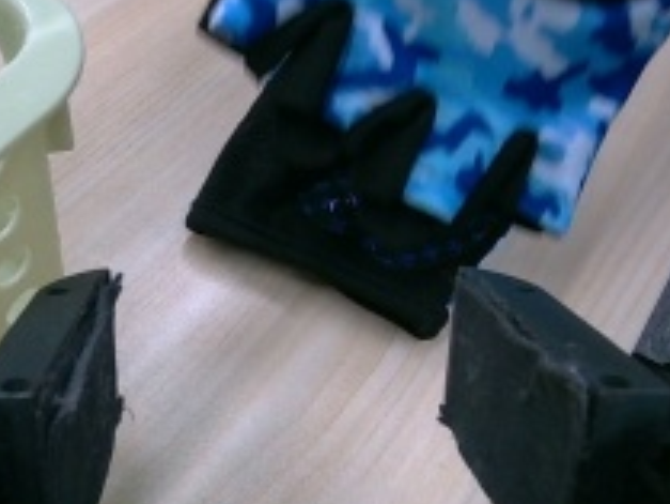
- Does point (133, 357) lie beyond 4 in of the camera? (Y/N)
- Y
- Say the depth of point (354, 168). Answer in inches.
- Maybe 7.0 in.
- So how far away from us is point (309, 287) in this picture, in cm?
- Somewhere near 18.1 cm.
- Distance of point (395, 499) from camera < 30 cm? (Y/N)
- Y
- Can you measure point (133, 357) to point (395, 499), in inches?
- It comes to 2.6 in.
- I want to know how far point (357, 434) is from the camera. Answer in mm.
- 160 mm from the camera.
